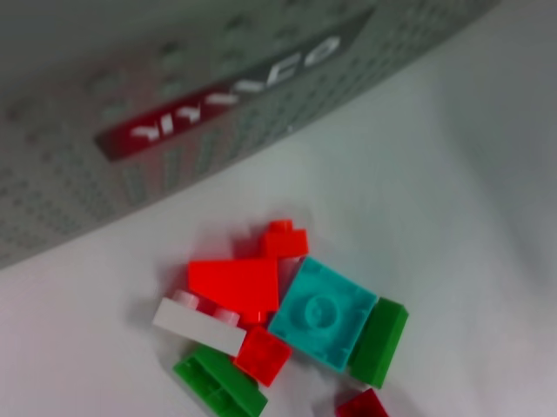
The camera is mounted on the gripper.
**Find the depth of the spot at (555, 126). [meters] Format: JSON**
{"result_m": 0.235}

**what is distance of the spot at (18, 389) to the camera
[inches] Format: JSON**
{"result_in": 7.1}

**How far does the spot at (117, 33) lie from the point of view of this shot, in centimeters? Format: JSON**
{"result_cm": 6.1}

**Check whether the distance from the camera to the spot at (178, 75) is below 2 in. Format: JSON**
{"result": false}

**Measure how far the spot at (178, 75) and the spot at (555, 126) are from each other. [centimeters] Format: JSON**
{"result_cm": 20.7}

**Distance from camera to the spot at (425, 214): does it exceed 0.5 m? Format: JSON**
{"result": false}

